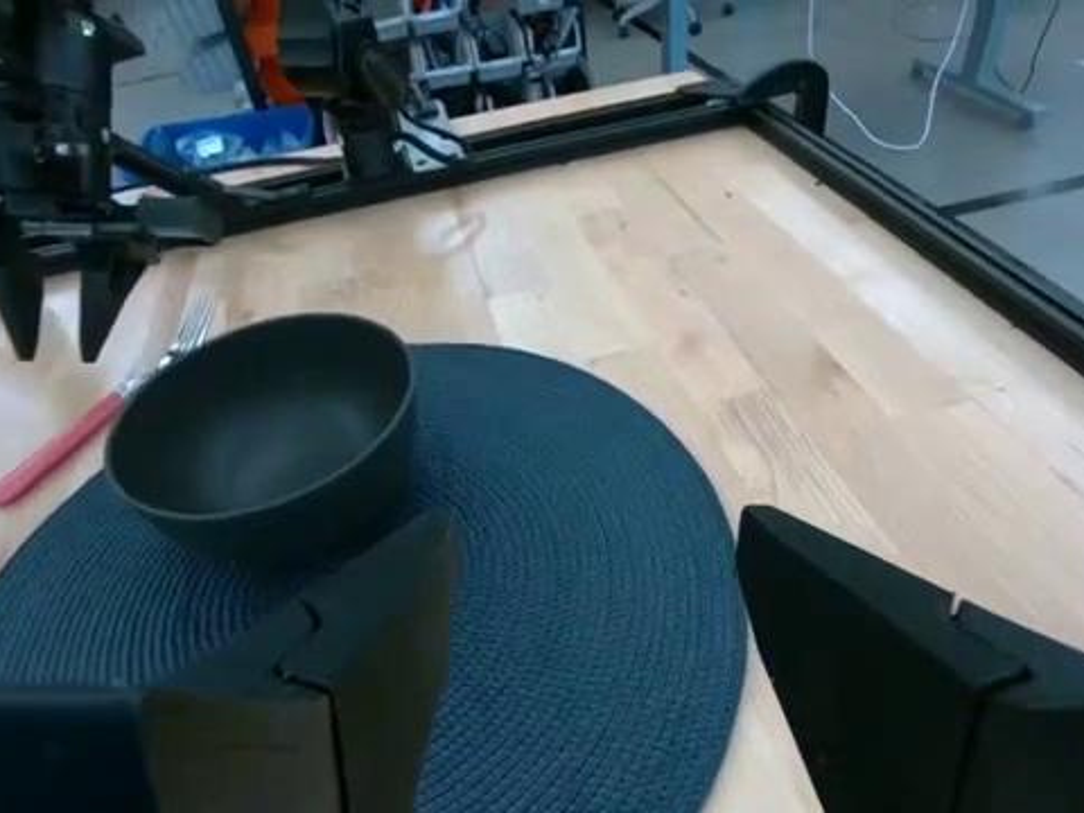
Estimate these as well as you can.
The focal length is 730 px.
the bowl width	146 millimeters
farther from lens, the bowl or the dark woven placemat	the bowl
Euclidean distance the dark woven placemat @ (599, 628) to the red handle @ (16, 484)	367 millimeters
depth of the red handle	440 millimeters
